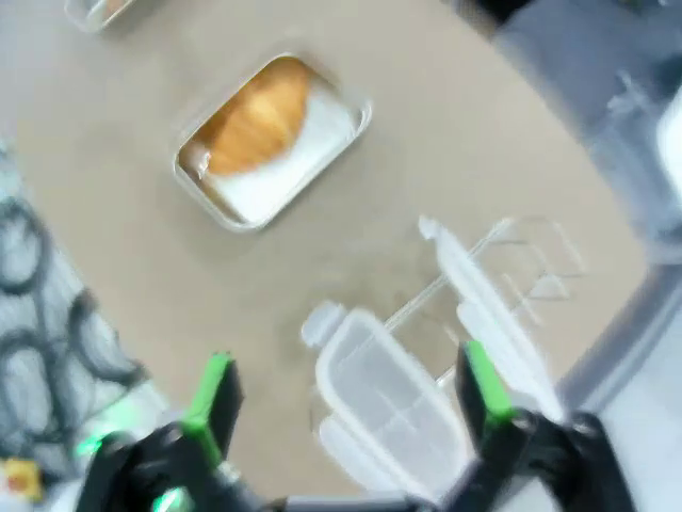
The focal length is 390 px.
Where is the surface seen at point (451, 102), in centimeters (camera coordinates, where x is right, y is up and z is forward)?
(12.9, 18.9, 41.6)

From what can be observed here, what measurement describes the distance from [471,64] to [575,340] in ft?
1.223

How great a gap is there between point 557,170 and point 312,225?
1.019 feet

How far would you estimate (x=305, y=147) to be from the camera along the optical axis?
0.409 metres

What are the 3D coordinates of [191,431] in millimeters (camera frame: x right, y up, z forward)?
(-40, -45, 92)

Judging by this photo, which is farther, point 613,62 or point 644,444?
point 613,62

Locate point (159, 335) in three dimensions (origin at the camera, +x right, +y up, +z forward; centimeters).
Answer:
(-20.8, -8.2, 40.6)

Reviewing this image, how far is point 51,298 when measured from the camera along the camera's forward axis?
1.138 metres

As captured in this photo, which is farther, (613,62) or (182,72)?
(613,62)

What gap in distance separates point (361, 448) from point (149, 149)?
1.263 feet

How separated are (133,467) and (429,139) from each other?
417 mm

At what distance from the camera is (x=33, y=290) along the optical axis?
1.131m

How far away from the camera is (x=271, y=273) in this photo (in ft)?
1.349

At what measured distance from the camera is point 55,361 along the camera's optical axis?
1.136m

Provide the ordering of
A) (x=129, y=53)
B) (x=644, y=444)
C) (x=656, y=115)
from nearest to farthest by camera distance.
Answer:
(x=129, y=53) < (x=644, y=444) < (x=656, y=115)

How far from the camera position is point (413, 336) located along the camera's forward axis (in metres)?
0.420

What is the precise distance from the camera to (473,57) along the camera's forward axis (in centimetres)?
41.6

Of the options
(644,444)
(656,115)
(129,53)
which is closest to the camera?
(129,53)

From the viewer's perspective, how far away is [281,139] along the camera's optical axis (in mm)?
377

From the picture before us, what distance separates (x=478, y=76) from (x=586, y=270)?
279 mm

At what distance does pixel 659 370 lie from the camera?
1.196 metres

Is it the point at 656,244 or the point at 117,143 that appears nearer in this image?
the point at 117,143

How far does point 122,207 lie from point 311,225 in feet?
0.744
